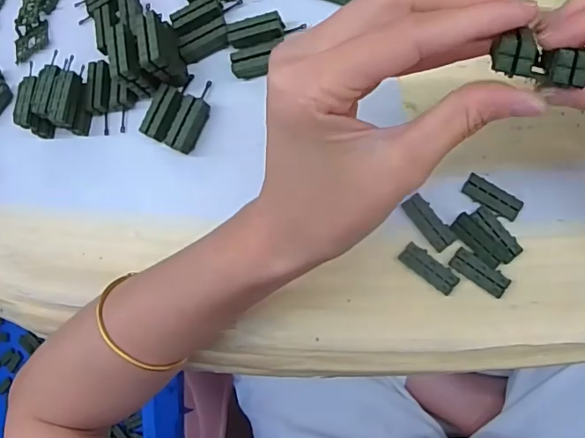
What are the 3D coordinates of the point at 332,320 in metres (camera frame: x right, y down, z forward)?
(0.019, 0.053, 0.280)

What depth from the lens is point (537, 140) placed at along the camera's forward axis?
0.263 metres

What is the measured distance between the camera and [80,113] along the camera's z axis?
328mm

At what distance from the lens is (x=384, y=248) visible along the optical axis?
27.5 centimetres

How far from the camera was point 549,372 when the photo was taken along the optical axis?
0.471 m

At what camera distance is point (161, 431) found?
1.615 feet

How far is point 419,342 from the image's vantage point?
0.885ft

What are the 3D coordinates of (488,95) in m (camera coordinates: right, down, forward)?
(0.066, -0.041, 0.171)

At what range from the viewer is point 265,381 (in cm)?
52.9

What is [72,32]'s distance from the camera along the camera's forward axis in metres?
0.355

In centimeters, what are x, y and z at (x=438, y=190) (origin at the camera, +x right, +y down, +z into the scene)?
(7.5, -1.4, 27.4)

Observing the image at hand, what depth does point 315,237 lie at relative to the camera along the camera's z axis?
0.202 metres
